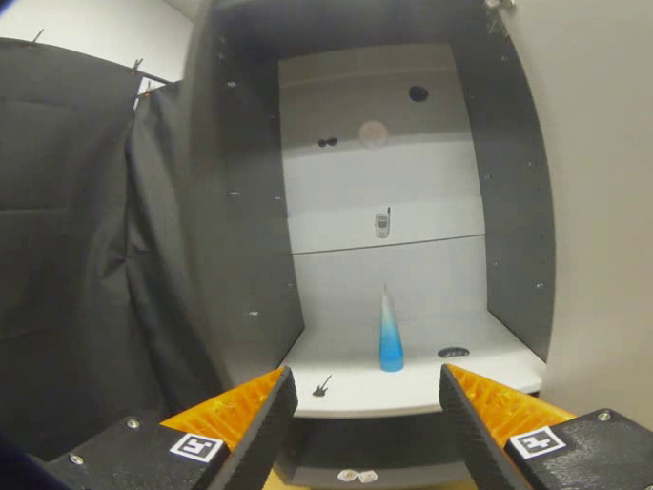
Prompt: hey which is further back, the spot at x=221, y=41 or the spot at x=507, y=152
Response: The spot at x=507, y=152.

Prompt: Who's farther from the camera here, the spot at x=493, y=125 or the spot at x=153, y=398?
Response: The spot at x=153, y=398.

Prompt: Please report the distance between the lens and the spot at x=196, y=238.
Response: ~272 millimeters.

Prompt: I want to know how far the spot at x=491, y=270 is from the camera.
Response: ~474 millimeters.

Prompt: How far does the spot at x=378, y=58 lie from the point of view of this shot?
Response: ~505 millimeters.

